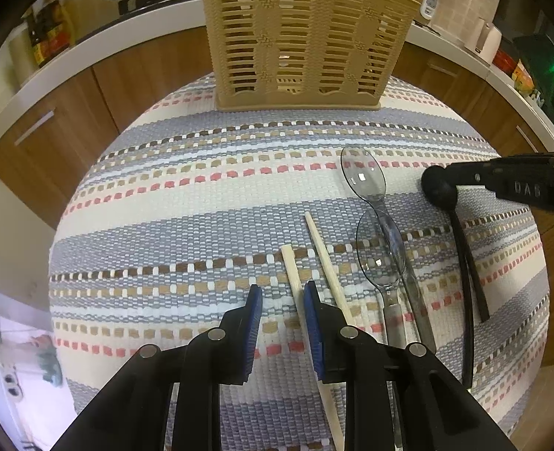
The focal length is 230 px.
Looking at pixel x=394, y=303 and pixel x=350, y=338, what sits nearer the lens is pixel x=350, y=338.
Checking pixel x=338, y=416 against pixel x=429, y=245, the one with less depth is pixel x=338, y=416.
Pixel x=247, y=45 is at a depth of 5.7 in.
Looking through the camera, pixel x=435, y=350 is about 4.4 in away.
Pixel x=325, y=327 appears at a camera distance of 3.2 in.
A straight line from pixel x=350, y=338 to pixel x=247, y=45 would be 8.4 in long.
